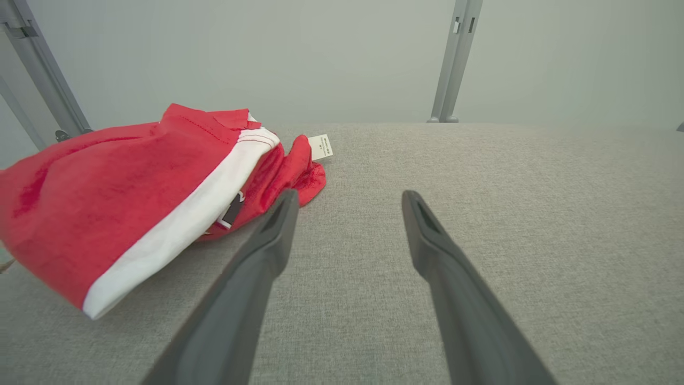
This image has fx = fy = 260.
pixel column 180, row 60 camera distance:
57.4 centimeters.
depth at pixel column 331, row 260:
19.7 centimeters.
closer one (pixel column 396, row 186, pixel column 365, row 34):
Pixel column 396, row 186.
